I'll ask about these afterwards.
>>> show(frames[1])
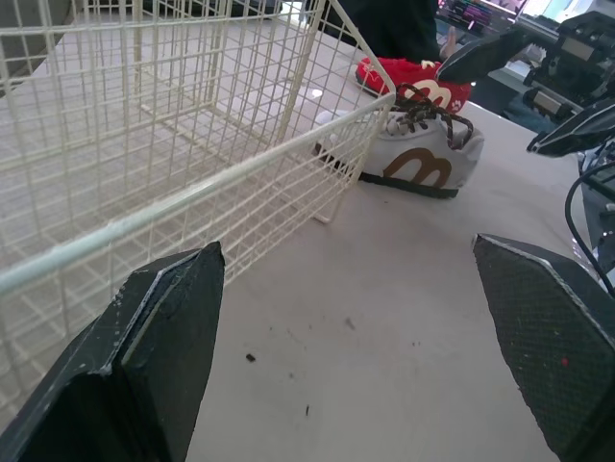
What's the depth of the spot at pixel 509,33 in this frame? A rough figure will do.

Roughly 256 mm.

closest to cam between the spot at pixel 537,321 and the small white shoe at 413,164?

The spot at pixel 537,321.

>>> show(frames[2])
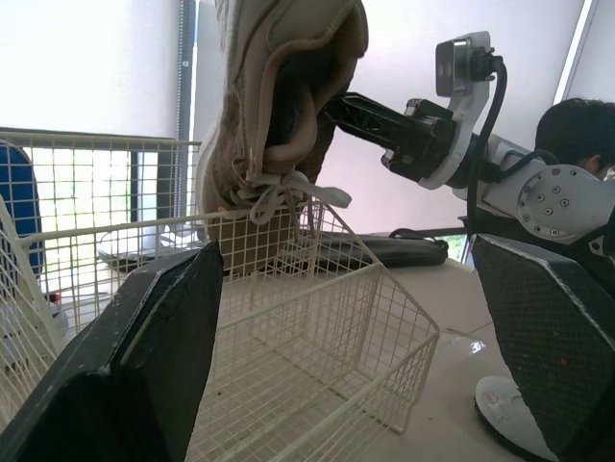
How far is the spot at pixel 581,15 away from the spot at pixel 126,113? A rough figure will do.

Roughly 1222 mm in a straight line.

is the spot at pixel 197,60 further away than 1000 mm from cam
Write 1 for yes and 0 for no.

0

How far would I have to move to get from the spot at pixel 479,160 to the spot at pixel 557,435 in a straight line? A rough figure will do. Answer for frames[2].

That's roughly 241 mm.

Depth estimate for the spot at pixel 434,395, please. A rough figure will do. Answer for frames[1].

I'd say 206 mm.

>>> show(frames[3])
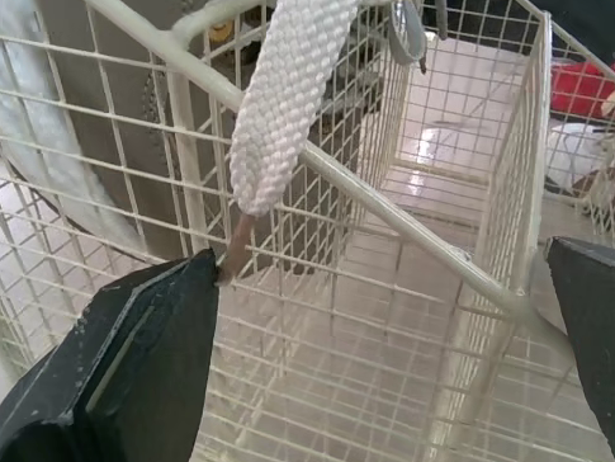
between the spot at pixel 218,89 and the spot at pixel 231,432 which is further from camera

The spot at pixel 231,432 is deeper.

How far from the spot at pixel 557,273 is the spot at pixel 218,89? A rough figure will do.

Approximately 72 mm.

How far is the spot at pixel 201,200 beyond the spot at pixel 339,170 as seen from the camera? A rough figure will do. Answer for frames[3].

The spot at pixel 201,200 sits 48 mm further back.

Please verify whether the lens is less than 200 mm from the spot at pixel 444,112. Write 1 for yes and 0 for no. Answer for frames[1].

0

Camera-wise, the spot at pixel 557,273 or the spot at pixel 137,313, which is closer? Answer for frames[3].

Closer: the spot at pixel 137,313

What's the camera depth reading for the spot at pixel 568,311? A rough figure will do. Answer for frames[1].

Its depth is about 65 mm.

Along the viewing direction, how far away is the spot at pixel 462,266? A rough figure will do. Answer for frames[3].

Looks like 98 mm.

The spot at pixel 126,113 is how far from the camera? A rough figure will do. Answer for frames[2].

Somewhere near 713 mm.

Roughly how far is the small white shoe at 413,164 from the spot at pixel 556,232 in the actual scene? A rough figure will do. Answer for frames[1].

Roughly 173 mm in a straight line.

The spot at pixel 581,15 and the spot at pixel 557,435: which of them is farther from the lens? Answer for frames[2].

It's the spot at pixel 581,15.

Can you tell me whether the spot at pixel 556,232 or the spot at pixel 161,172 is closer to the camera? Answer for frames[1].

Looks like the spot at pixel 161,172.

